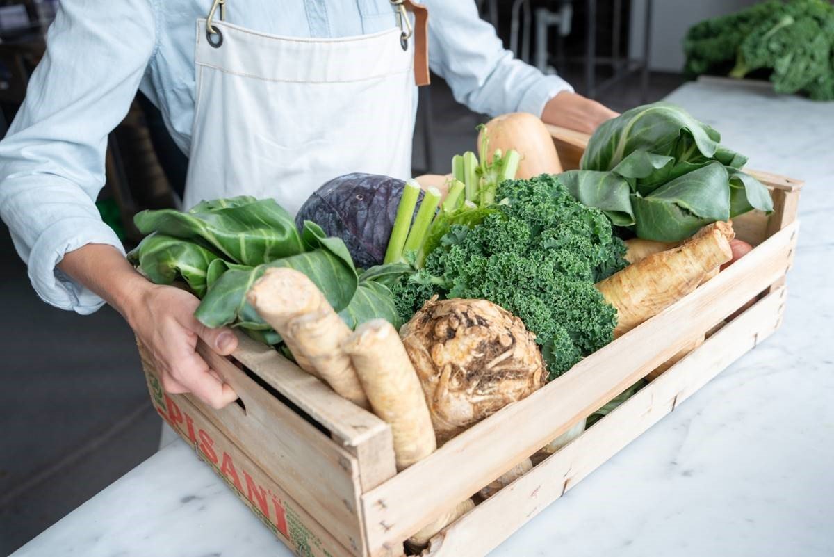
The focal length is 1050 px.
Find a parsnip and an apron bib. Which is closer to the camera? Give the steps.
Parsnip: at (392, 389), depth ≈ 88.6 cm
Apron bib: at (297, 112), depth ≈ 133.7 cm
Compare the depths: 88.6 < 133.7
Closer: parsnip
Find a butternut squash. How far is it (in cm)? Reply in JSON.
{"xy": [522, 142], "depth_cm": 140.4}
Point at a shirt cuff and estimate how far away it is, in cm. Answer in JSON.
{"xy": [55, 254], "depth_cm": 110.8}
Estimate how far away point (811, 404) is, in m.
1.135
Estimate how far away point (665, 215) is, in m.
1.146
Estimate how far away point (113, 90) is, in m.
1.206
